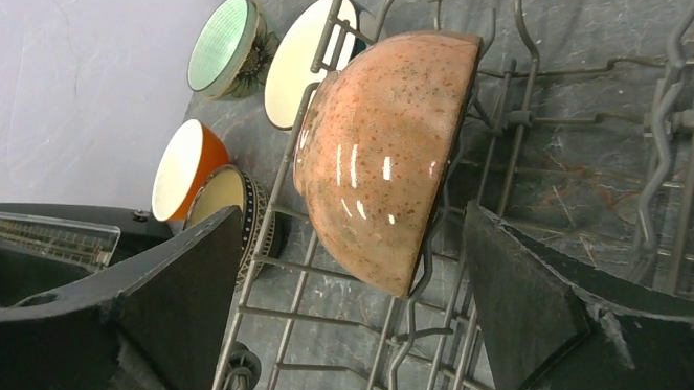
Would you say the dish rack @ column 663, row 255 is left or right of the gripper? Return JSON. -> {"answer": "right"}
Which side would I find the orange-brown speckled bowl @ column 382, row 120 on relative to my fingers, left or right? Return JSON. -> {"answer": "right"}
